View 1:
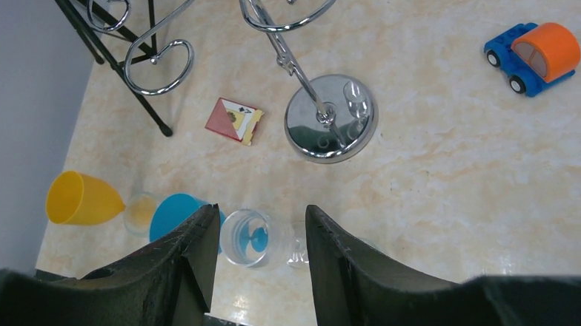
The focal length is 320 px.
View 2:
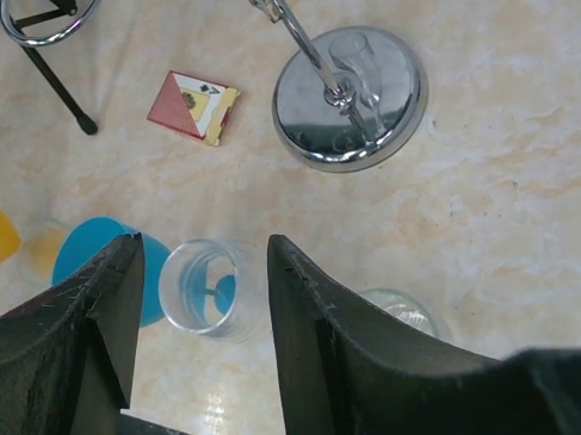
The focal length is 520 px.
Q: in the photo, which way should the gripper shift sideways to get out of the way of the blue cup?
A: right
